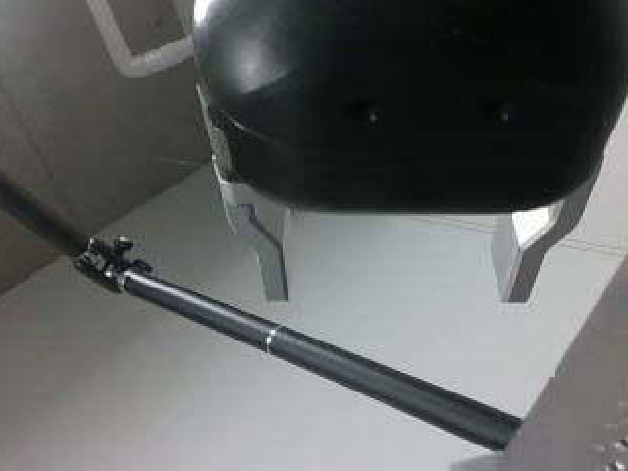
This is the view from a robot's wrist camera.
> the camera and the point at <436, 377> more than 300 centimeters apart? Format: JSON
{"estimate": false}
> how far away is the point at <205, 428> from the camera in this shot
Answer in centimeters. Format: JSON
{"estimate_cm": 144.1}
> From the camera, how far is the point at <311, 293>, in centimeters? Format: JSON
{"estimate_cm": 176.8}
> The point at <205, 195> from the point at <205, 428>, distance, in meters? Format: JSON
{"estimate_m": 1.262}
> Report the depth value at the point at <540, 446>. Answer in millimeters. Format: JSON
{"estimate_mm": 369}
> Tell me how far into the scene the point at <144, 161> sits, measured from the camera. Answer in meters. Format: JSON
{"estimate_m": 2.572}
